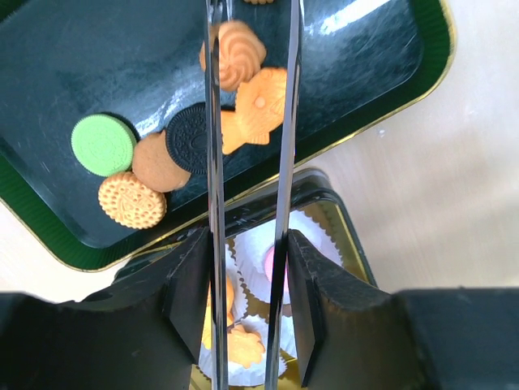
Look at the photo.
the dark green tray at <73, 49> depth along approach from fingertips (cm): 13
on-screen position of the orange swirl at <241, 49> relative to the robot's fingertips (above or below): above
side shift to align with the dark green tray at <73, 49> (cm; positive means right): -12
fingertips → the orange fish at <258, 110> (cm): 9
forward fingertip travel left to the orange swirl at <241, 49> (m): 0.11
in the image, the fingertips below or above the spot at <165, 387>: above
